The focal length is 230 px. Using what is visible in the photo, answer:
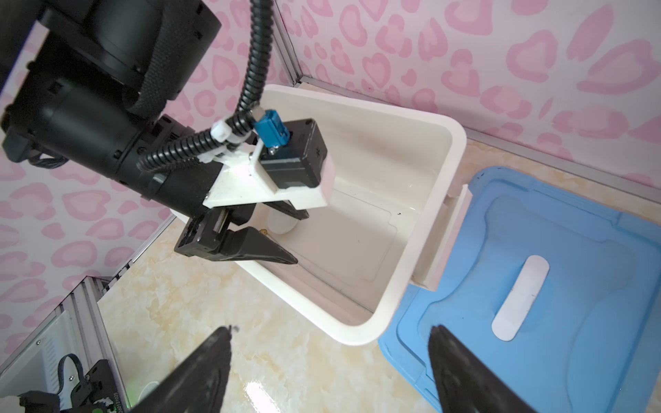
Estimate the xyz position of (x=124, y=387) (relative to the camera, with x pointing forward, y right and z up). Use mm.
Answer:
(403, -357, -294)

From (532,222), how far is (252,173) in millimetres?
383

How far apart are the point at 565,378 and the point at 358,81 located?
58.8cm

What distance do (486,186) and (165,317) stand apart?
61.1 centimetres

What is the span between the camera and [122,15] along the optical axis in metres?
0.119

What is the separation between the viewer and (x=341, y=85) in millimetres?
620

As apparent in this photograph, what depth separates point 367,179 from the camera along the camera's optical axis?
418mm

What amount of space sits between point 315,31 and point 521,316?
0.632m

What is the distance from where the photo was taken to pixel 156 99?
0.464 feet

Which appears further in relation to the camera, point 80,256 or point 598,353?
point 80,256

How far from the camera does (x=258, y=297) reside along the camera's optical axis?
407mm

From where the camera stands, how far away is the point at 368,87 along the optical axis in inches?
22.00

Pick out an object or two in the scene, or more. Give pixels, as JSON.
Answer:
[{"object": "small white dish", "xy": [282, 223]}]

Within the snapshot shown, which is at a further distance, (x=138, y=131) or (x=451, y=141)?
(x=451, y=141)

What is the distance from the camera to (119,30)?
4.74 inches

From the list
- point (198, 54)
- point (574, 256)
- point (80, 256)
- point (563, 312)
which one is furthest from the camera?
point (80, 256)

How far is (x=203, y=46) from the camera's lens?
14.7 cm

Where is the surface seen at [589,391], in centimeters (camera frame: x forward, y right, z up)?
(24.1, 27.3, -18.0)
